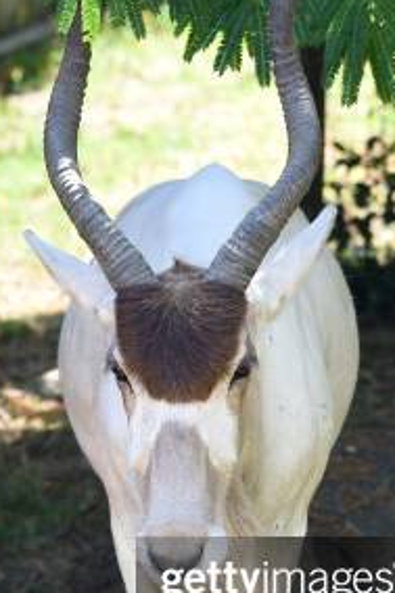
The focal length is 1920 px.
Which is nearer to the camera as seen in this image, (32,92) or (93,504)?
(93,504)

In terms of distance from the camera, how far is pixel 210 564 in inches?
161

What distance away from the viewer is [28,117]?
11.7m

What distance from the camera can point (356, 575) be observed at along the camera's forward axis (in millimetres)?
6240

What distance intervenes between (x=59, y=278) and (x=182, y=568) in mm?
847

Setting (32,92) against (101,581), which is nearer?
(101,581)

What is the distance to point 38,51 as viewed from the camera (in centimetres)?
1297

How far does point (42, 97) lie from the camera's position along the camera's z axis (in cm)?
1219

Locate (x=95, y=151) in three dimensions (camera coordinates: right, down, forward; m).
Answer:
(-0.57, -0.81, 10.73)

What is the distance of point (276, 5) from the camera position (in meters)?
4.47

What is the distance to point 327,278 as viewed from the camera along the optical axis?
5.55 meters

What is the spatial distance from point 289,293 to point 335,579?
209cm

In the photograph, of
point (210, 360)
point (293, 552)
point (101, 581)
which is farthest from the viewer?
point (101, 581)

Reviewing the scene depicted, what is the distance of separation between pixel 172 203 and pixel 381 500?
5.55ft

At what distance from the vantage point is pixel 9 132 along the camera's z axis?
1135cm

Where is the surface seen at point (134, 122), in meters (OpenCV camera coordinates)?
(-0.37, -1.04, 11.45)

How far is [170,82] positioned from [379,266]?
4.66 meters

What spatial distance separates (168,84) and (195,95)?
345mm

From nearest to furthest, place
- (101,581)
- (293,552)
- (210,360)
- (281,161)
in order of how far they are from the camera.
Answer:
1. (210,360)
2. (293,552)
3. (101,581)
4. (281,161)

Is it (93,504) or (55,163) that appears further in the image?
(93,504)

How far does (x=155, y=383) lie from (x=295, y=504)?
951 millimetres

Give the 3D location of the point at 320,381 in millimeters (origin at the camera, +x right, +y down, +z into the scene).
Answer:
(318, 218, 4935)

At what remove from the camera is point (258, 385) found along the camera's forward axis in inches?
178
